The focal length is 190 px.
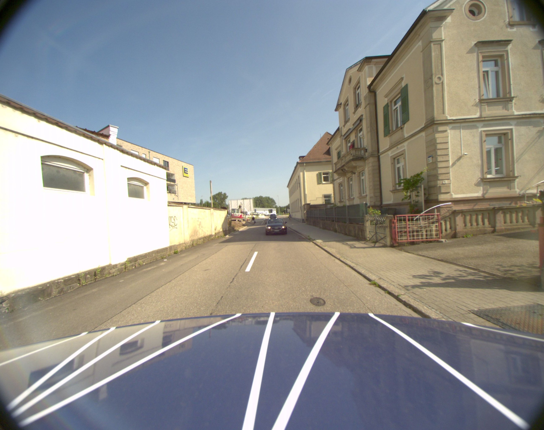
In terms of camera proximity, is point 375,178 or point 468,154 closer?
point 468,154

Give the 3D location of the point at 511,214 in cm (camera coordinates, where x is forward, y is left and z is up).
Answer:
(710, -886, 8)

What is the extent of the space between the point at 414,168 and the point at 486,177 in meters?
2.81

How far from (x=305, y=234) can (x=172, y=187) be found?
155 ft

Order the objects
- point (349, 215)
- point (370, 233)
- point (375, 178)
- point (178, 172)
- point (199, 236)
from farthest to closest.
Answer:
point (178, 172) > point (375, 178) > point (199, 236) > point (349, 215) > point (370, 233)

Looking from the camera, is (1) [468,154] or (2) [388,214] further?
(2) [388,214]

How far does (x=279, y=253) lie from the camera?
8381mm

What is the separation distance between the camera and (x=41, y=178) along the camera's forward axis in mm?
4333

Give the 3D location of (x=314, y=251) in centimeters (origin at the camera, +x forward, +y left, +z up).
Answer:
(859, -184, -152)

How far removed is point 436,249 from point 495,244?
1619 mm

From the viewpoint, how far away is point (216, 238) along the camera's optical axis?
15.4 meters

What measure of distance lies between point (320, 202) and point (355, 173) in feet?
42.3

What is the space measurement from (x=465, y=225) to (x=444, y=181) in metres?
2.66

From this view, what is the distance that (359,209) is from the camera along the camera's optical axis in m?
10.1

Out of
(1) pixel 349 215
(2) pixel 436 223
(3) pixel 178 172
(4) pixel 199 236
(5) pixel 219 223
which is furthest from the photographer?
(3) pixel 178 172

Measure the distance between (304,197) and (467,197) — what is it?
21.1m

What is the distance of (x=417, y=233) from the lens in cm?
708

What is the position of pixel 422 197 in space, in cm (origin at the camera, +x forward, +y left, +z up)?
(919, -721, 94)

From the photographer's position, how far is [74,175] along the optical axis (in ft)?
16.4

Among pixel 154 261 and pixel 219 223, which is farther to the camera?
pixel 219 223

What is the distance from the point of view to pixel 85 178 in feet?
17.2

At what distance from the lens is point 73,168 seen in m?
4.95

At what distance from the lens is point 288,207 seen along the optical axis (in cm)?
5124
